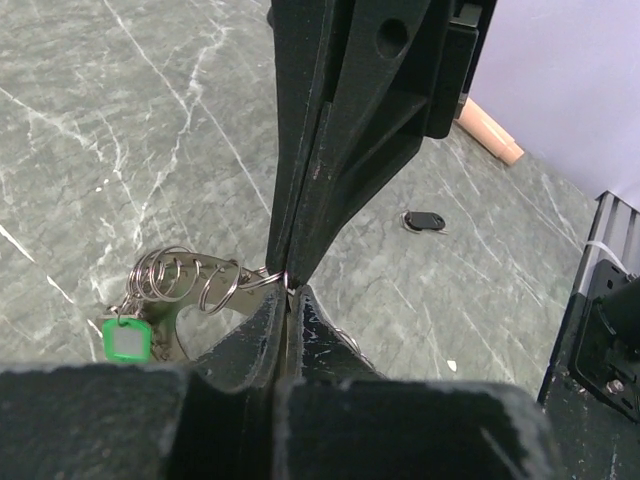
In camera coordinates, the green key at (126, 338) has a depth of 193 millimeters.
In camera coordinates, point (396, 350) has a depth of 332 millimeters.
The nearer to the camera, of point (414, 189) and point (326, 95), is point (326, 95).
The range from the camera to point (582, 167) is 651 millimeters.
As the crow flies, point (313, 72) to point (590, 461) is 368 millimeters.
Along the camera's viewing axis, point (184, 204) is 343 millimeters out.
